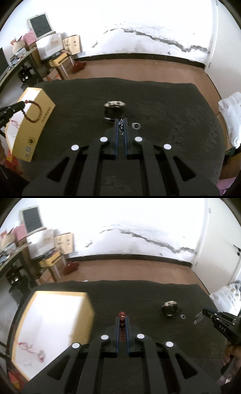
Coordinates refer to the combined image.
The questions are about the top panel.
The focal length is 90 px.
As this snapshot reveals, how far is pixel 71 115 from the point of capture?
30.1 centimetres

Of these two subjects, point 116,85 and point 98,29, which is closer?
point 116,85

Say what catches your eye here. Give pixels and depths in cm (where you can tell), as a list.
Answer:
- small silver ring (136, 126)
- open yellow box (45, 119): 28.0 cm
- white bag (230, 117)
- silver chain (120, 127)

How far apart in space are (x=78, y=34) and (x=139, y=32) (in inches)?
39.93

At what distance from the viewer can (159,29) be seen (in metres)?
0.939

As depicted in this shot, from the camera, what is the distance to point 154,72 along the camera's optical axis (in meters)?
1.127

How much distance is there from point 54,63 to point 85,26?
77.9 cm

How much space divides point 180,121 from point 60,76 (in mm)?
1595

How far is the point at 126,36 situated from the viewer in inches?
45.28

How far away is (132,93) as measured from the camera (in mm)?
335

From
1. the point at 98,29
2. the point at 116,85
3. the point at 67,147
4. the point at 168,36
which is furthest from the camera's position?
the point at 98,29

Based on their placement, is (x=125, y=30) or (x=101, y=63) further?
(x=101, y=63)

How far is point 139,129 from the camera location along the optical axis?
0.800 feet

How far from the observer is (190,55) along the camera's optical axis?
3.489 ft

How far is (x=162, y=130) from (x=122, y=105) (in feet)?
0.443

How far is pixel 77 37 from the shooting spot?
1.175 m

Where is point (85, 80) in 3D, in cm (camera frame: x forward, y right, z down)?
(43.0, -17.8, -9.0)

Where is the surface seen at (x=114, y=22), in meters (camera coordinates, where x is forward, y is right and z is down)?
(0.998, -0.098, -1.100)
